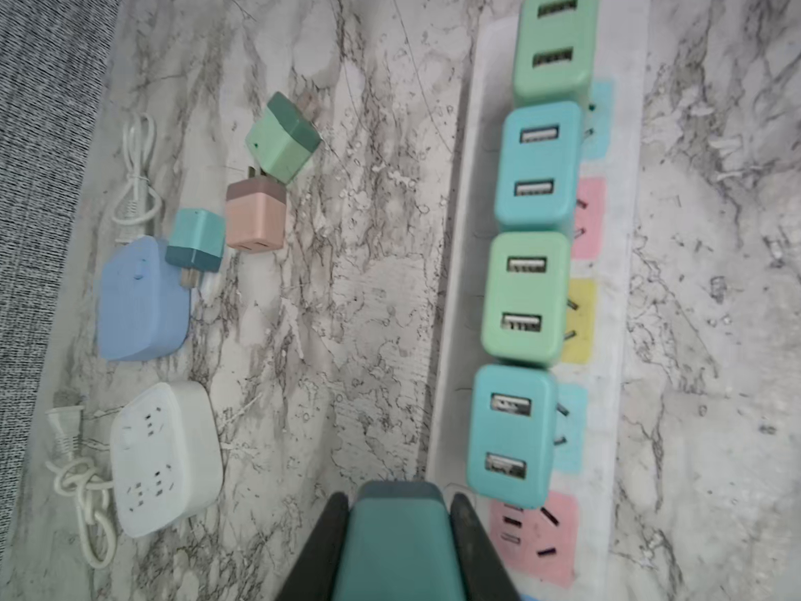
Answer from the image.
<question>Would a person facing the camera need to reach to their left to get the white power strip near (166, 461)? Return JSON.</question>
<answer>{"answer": "no"}</answer>
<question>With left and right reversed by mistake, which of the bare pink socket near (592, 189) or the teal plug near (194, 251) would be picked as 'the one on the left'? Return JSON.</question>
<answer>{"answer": "the bare pink socket"}</answer>
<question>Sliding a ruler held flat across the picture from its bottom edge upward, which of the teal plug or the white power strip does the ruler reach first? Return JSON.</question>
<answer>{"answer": "the white power strip"}</answer>
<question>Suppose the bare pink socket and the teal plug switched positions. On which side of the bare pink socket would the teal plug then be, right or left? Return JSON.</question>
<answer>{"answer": "right"}</answer>
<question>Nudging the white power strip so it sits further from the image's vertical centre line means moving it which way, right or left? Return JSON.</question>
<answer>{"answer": "left"}</answer>
